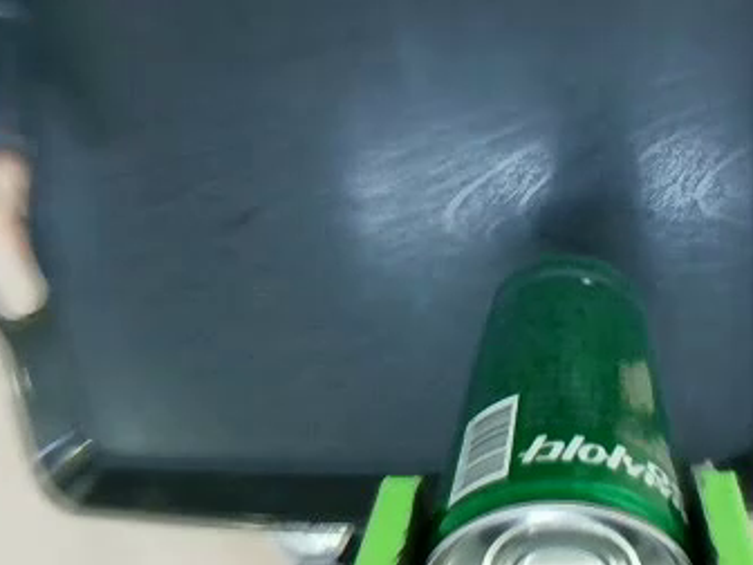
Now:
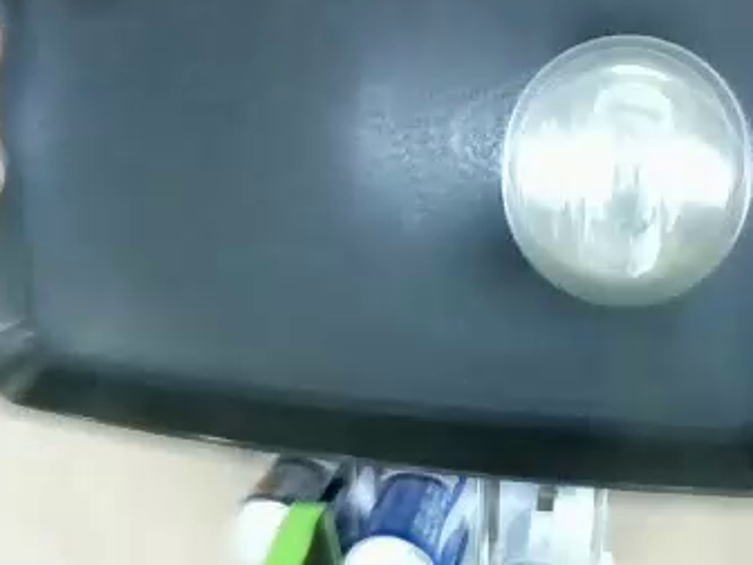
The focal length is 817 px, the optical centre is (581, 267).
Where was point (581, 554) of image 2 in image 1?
hidden
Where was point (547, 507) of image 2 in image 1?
hidden
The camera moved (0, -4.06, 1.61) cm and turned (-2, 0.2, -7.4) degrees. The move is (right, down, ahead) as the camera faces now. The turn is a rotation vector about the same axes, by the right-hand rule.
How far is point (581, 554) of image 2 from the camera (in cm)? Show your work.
Same point in image 1: hidden, so can't triangulate
Estimated depth ~ 52.4 cm
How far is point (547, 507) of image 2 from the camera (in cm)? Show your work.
Same point in image 1: hidden, so can't triangulate
Estimated depth ~ 51.6 cm
